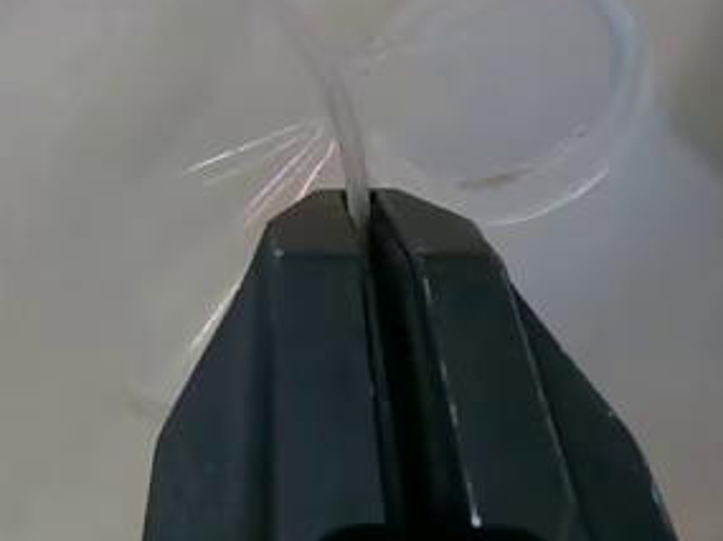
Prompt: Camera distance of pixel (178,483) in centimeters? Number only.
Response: 6.3

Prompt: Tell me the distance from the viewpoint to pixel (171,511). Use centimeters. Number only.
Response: 6.2

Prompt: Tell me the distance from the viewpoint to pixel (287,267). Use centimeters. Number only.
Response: 7.3

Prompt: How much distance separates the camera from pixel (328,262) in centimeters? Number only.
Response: 7.4

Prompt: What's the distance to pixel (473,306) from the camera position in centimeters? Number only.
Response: 7.1

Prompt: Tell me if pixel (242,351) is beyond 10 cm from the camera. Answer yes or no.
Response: No

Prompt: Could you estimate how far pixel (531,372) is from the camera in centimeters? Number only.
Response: 6.8

